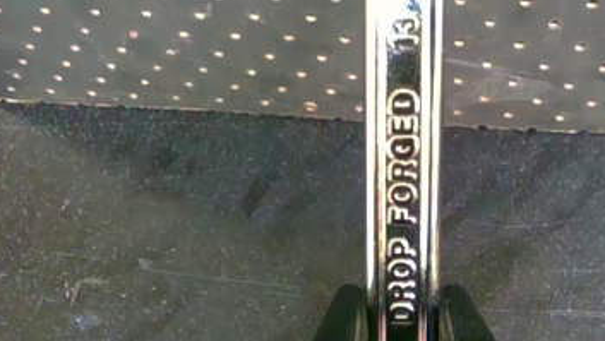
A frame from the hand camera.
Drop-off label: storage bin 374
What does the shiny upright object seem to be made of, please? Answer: Polished metal
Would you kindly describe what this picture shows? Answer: A shiny metal tool with raised lettering stands upright between dark gripper tips, in front of a dark, scuffed surface with a strip of small light dots along the top.
Which is the more distant of the spot at pixel [479, 29] and the spot at pixel [257, 148]? Answer in a sentence. Answer: I'd go with the spot at pixel [257, 148].
What's the camera's distance to the wrench at [403, 64]? Answer in a sentence. Answer: It's roughly 7.6 cm from the lens.
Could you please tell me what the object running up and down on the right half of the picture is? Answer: It is a shiny metal tool, which looks like the handle of a wrench.
What's the distance between the wrench at [403, 64] and the spot at pixel [479, 29]? Tell me briefly. Answer: roughly 16.8 cm
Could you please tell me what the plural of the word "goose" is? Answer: The plural of "goose" is "geese".
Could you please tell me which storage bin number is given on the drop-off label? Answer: The label gives storage bin 374.
Compute the depth of the spot at pixel [568, 297] in camera coordinates. Answer in a sentence. Answer: It's roughly 24.4 cm from the lens.
